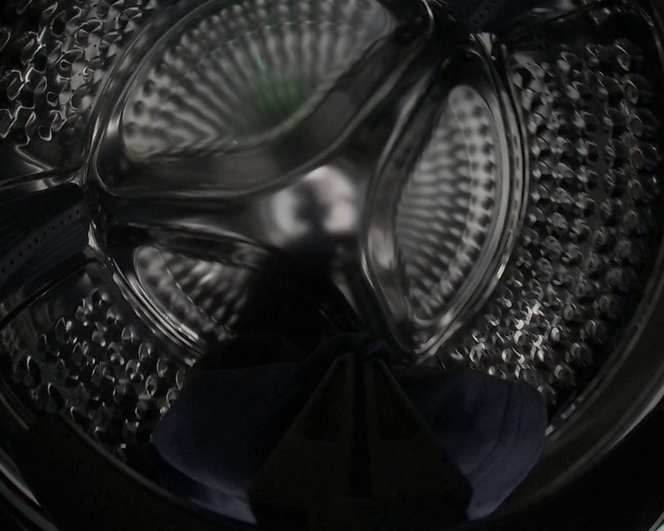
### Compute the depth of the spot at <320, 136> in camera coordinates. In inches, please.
6.2

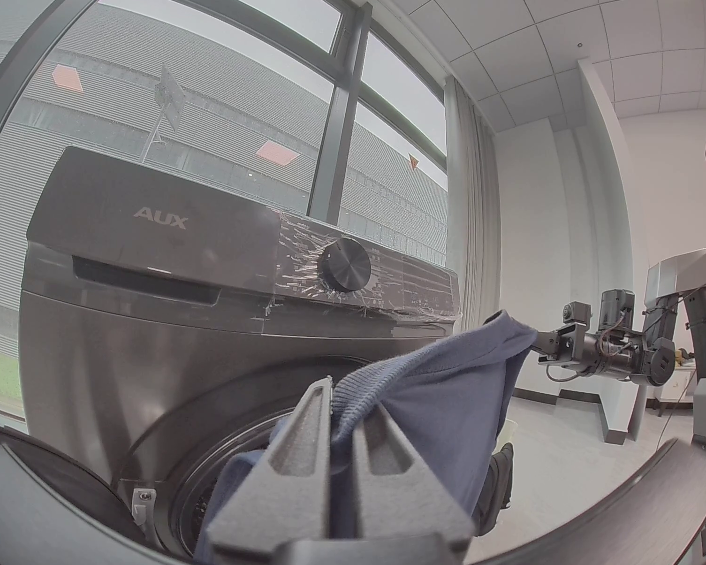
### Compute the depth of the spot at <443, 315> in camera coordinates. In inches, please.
16.0

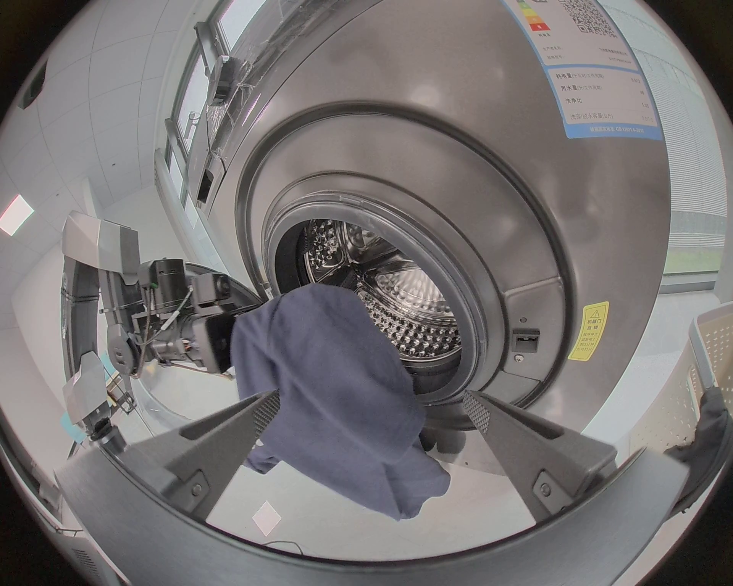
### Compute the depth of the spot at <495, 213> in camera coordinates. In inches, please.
3.9

